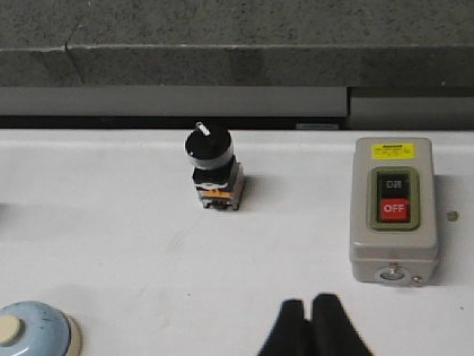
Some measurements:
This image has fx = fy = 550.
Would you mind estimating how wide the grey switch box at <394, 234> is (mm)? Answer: 56 millimetres.
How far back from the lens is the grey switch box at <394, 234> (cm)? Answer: 36.3 centimetres.
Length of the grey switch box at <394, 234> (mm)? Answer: 107 millimetres.
